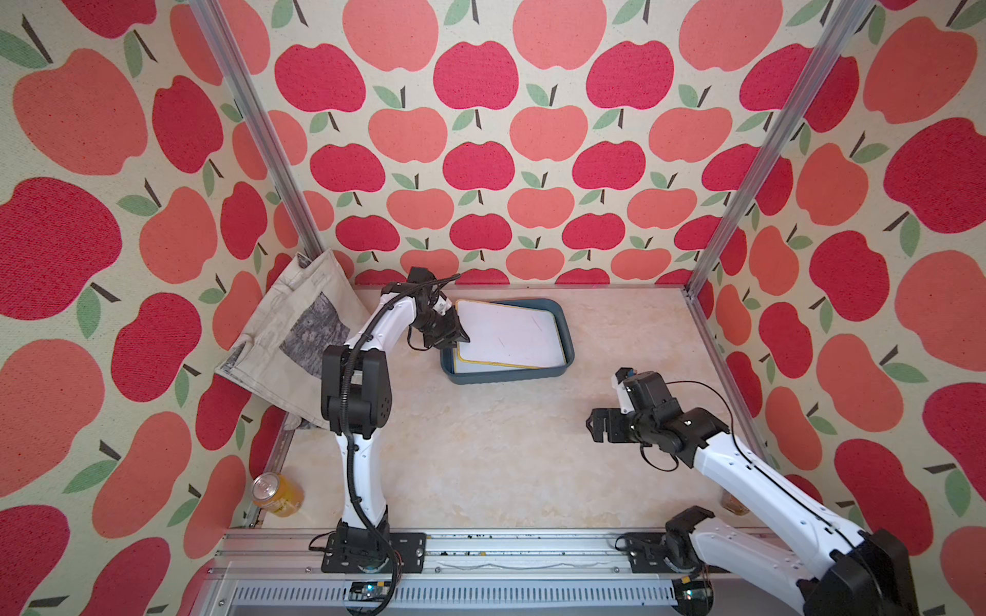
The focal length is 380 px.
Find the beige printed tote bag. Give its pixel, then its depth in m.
(320, 312), 0.906 m
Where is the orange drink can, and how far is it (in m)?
(284, 496), 0.741 m
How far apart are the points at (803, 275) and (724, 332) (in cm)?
32.4
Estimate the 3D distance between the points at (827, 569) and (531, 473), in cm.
53.8
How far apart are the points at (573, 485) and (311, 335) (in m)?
0.707
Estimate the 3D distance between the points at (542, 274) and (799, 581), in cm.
94.0
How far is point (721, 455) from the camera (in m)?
0.526
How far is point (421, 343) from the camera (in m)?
0.903
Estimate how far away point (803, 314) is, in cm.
82.8
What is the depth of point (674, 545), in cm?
66.5
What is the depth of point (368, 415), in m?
0.567
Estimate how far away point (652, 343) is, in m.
1.103
